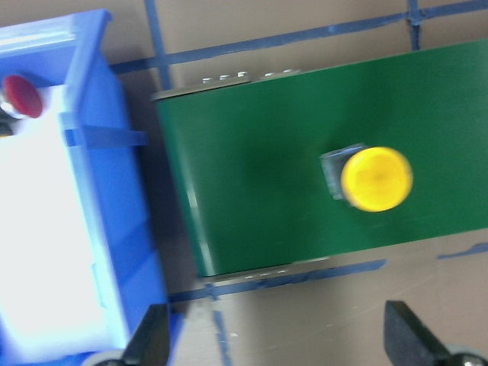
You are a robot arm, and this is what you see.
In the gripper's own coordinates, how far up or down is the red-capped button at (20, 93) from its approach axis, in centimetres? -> 11.7 up
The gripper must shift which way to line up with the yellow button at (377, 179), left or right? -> right
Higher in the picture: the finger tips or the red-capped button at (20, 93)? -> the red-capped button at (20, 93)
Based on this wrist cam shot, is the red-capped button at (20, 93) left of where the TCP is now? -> yep
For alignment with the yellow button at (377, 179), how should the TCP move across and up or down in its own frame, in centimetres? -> 7.7 right, then 5.1 up
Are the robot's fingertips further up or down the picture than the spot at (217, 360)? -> up
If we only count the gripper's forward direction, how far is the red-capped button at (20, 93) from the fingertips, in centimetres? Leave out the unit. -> 14.5
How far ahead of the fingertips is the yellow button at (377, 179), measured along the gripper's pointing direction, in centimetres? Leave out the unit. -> 8.9
